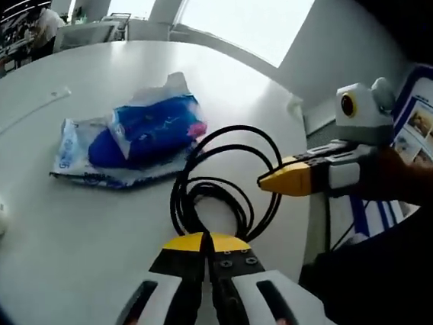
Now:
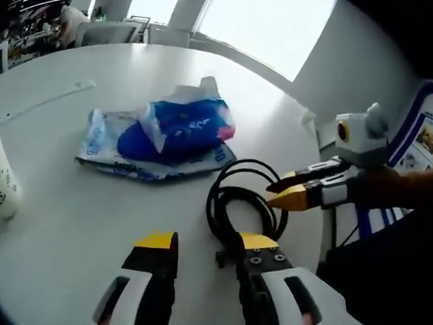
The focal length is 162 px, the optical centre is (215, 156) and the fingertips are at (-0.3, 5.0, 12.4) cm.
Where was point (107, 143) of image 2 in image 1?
[79, 153]
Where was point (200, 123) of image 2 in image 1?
[167, 123]
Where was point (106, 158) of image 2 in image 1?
[77, 169]
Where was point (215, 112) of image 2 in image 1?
[185, 109]
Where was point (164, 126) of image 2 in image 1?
[128, 132]
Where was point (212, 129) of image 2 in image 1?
[181, 127]
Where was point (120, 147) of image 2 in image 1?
[90, 157]
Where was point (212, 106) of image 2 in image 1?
[182, 103]
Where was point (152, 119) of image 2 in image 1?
[116, 126]
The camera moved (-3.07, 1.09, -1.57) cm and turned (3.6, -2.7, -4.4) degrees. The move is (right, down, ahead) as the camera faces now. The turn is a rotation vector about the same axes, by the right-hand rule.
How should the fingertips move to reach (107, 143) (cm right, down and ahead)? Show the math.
Same point in image 1: (79, 153)
Lens distortion: too large to triangulate
Depth by eye ≈ 19.8 cm
Right of the camera ≈ -16.0 cm
Down from the camera ≈ -2.0 cm
Offset = (right, down, depth) - fingertips = (-16.0, -2.0, 19.8) - (-0.3, 5.0, 12.4) = (-15.7, -7.0, 7.4) cm
Between the fingers? no
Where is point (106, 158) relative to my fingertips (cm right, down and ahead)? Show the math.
Same point in image 1: (77, 169)
Lens distortion: too large to triangulate
Depth by eye ≈ 18.2 cm
Right of the camera ≈ -14.8 cm
Down from the camera ≈ 0.2 cm
Offset = (right, down, depth) - fingertips = (-14.8, 0.2, 18.2) - (-0.3, 5.0, 12.4) = (-14.5, -4.8, 5.8) cm
Between the fingers? no
